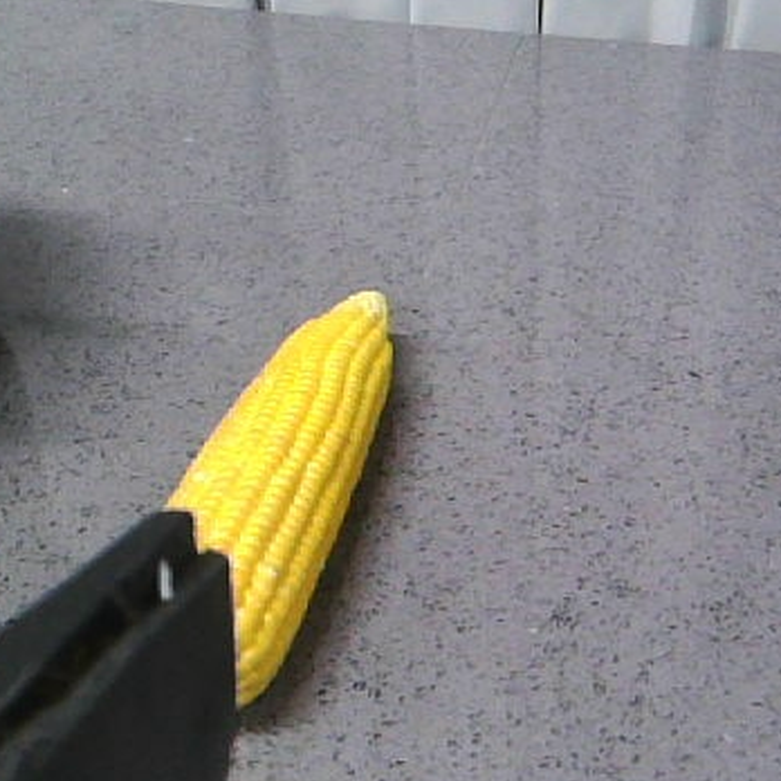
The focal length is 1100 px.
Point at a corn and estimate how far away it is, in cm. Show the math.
Pixel: (268, 483)
Edge pixels: (199, 454), (345, 513)
Size in pixels = √((345 - 199)² + (513 - 454)²) = 157 px
Real size ≈ 4.8 cm
Distance from the camera = focal length × real size / size in pixels = 1100 × 4.8 / 157 = 33.6 cm
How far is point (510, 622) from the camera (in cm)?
34.3
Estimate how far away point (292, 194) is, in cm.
56.3
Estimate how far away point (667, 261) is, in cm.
52.2
